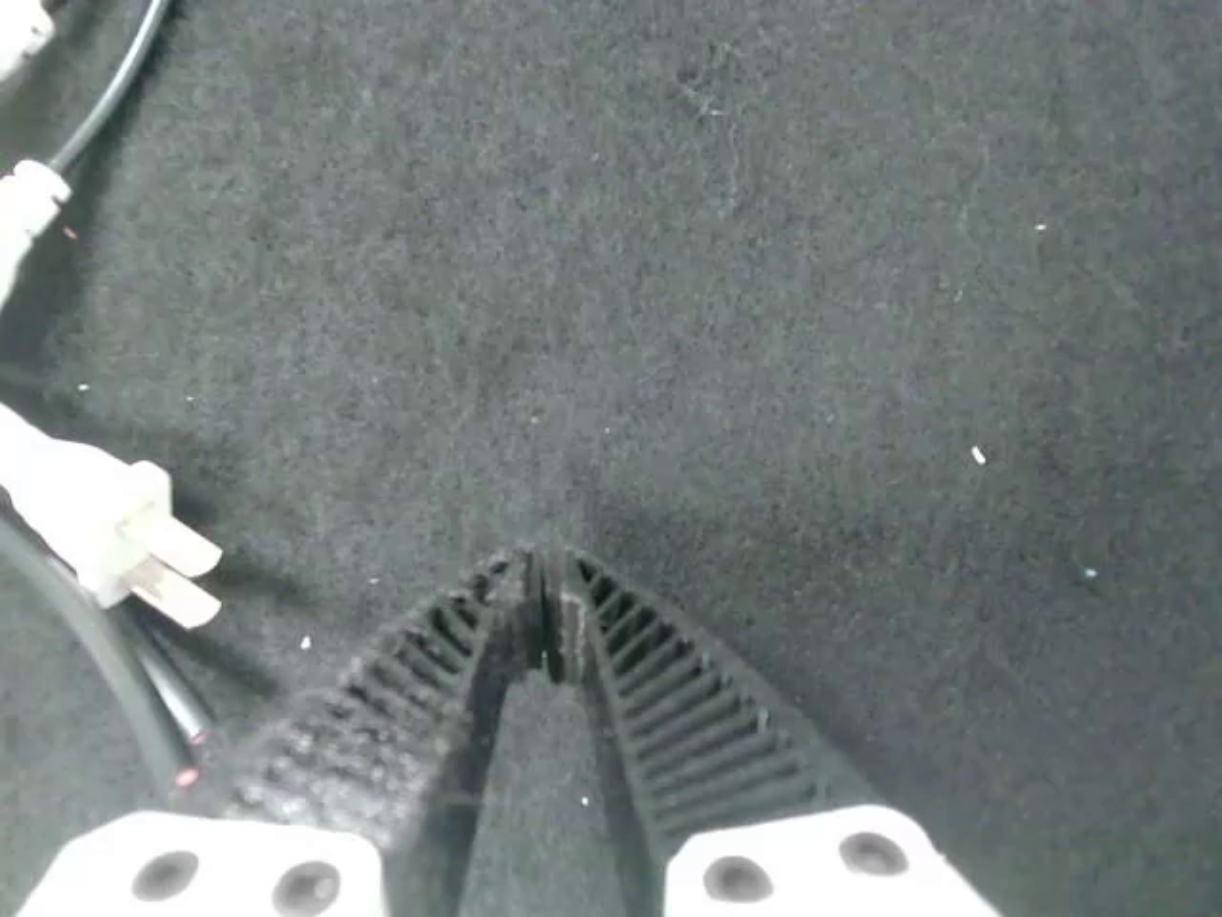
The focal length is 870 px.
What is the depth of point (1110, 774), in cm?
12.3
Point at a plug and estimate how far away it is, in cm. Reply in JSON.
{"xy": [100, 511], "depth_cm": 13.2}
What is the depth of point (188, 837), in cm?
7.5
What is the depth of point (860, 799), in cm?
8.2
